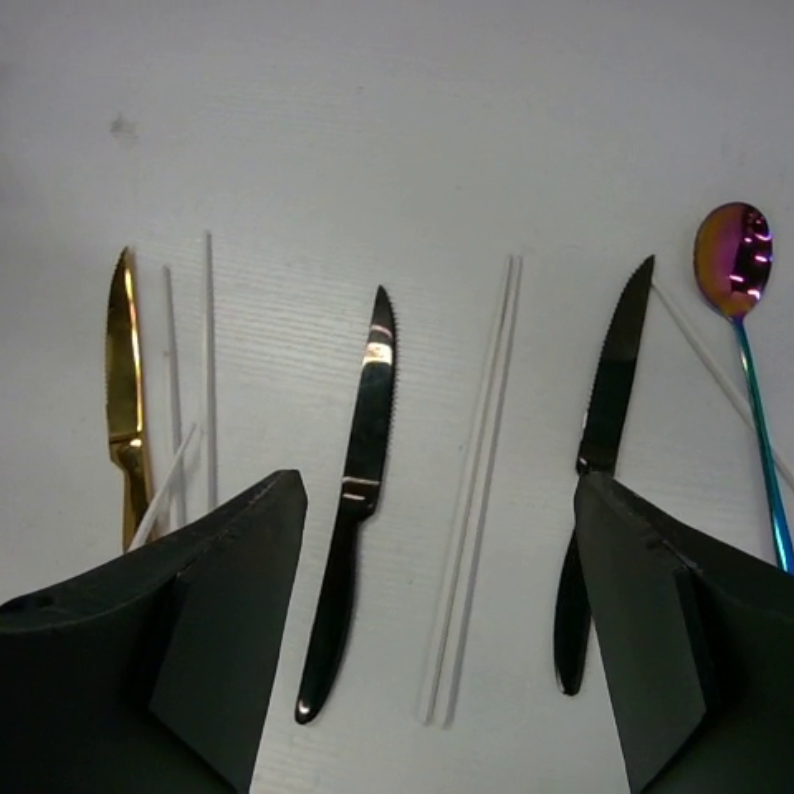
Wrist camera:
Query: To line the slim black knife located at (369, 434) up horizontally with the gold metal knife located at (123, 364) in the image, which way should it not slide, right or left?
a: right
b: left
Result: a
Query: In a per-half count of items, which half's total, right or left, does the gold metal knife located at (123, 364) add to?
a: left
b: right
Result: a
